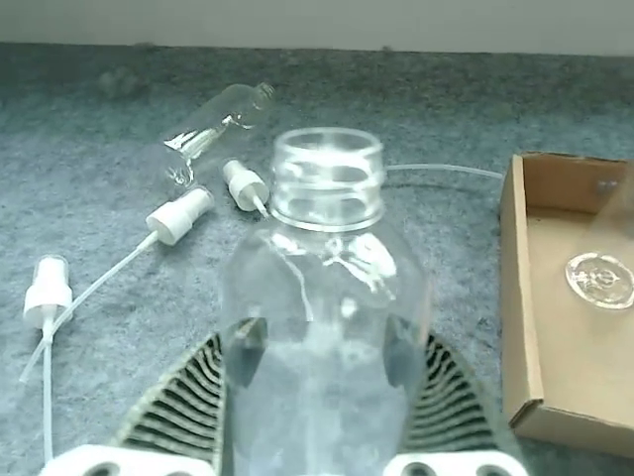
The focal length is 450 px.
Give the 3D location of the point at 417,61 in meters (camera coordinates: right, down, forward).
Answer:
(0.083, -0.165, 0.419)

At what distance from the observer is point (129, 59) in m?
0.454

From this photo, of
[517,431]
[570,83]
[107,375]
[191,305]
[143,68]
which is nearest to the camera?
[517,431]

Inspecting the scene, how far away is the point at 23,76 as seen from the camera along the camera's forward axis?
1.451 feet

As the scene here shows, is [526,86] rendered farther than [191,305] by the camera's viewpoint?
Yes

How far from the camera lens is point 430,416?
0.307ft

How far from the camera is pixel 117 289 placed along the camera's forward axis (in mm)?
266

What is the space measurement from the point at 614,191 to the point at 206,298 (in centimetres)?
24.5

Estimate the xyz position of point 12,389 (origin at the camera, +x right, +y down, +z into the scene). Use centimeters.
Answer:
(-16.1, 7.7, 22.6)

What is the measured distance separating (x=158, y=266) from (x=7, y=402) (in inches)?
3.97

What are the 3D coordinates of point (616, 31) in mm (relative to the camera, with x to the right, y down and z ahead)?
(255, -183, 393)

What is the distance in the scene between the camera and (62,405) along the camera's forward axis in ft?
0.722

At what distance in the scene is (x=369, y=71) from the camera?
0.414 meters

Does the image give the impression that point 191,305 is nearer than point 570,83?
Yes

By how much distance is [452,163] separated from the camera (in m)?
0.325

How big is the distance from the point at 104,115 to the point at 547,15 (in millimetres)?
398

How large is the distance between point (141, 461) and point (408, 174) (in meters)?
0.276

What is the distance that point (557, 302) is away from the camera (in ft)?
0.796

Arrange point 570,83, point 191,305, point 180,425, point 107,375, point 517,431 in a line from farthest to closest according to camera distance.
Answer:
point 570,83 → point 191,305 → point 107,375 → point 517,431 → point 180,425

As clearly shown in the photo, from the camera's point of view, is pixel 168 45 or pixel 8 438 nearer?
pixel 8 438

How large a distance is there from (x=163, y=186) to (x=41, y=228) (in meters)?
0.083

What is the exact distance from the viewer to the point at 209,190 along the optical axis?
1.050 ft

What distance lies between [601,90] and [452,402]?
1.238ft
